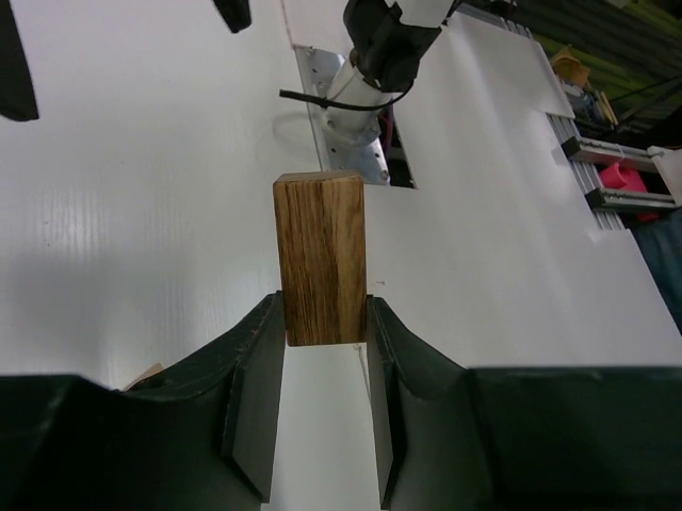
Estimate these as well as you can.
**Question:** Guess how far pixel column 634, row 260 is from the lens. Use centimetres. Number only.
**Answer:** 70.7

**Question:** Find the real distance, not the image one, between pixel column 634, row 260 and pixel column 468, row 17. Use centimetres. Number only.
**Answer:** 53.5

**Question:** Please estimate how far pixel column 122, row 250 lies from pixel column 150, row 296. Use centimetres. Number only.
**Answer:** 4.5

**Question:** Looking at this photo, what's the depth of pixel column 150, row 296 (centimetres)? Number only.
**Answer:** 33.4

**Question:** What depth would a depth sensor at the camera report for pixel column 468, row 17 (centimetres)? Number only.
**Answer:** 78.5

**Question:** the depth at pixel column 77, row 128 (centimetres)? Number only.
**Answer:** 36.1

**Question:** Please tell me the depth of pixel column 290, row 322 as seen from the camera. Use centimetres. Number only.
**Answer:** 14.9

